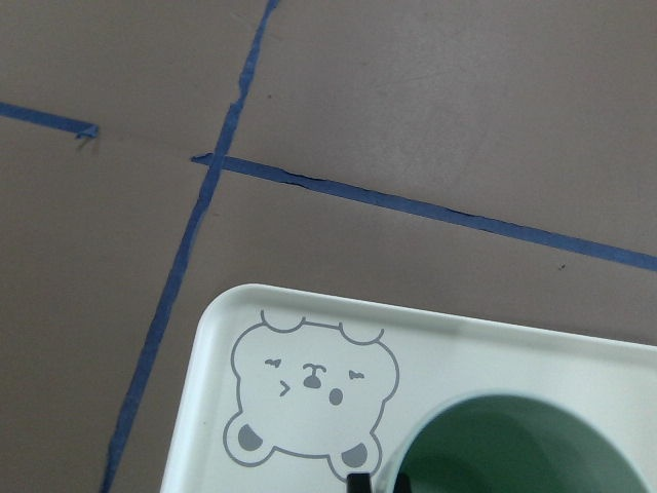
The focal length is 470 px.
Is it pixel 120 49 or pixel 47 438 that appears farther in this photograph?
pixel 120 49

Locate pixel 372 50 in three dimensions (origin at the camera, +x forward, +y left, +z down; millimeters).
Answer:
(352, -31, -144)

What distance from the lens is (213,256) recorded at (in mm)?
308

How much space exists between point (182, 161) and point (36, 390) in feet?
0.55

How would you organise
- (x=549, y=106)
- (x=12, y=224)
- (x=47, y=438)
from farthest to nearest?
(x=549, y=106) > (x=12, y=224) > (x=47, y=438)

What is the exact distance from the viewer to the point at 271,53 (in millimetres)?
349

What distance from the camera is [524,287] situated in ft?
1.00

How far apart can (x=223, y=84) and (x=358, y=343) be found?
0.21 m

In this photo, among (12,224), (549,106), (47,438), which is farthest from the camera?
(549,106)

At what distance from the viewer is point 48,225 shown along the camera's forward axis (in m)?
0.31

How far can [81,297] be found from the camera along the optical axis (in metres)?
0.30

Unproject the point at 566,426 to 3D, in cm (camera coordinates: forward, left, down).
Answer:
(18.7, -9.3, 7.2)

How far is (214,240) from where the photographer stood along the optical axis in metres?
0.31

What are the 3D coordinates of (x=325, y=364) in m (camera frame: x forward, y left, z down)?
(0.290, 0.002, 0.073)

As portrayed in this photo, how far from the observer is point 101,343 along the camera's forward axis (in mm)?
293

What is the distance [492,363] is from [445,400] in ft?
0.12

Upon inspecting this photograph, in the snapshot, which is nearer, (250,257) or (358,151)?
(250,257)

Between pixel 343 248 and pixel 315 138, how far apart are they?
0.268 ft

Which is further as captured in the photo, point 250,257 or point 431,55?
point 431,55

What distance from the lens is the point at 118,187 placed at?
320 mm

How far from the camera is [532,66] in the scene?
1.149ft

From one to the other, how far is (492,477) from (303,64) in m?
0.29

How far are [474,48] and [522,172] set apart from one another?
0.10 meters
